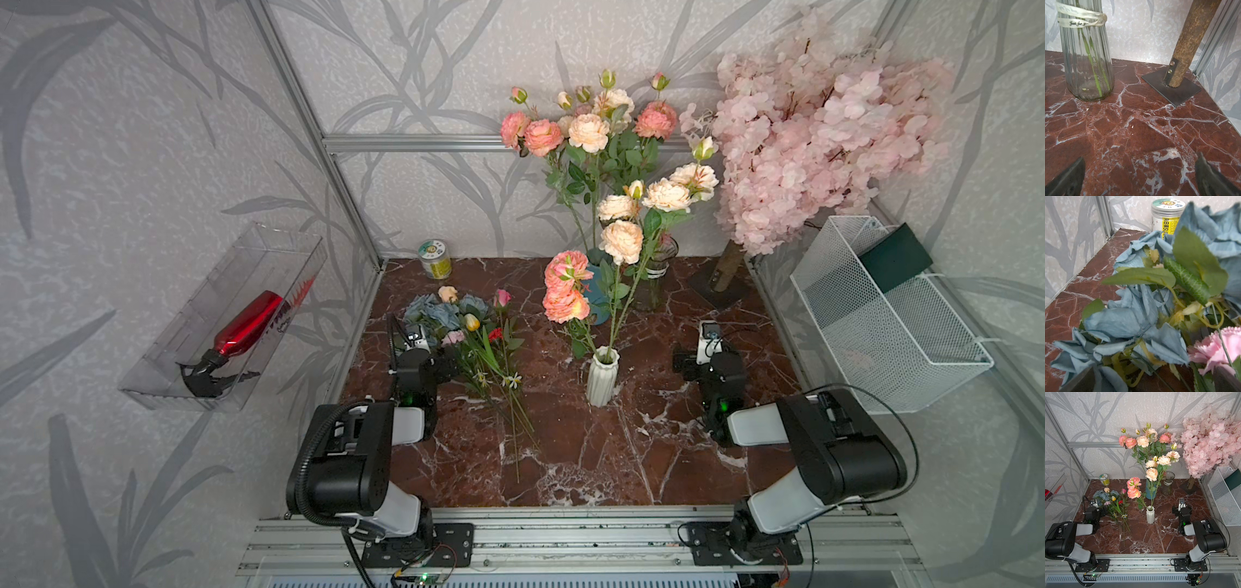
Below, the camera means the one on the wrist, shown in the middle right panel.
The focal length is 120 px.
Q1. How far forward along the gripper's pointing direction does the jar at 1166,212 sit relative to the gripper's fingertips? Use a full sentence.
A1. Along the gripper's pointing direction, the jar at 1166,212 lies ahead of the fingertips by 257 millimetres.

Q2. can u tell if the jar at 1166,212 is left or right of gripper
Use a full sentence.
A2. In the photo, the jar at 1166,212 is found to the right of the gripper.

